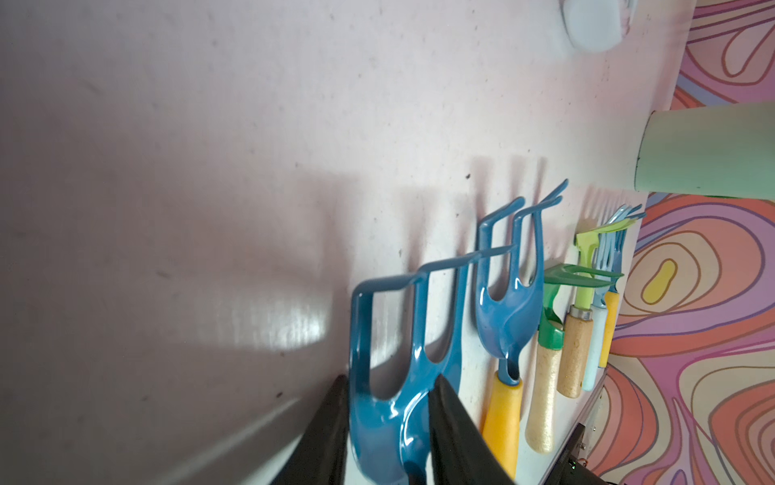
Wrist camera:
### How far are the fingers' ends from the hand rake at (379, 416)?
Roughly 1.7 centimetres

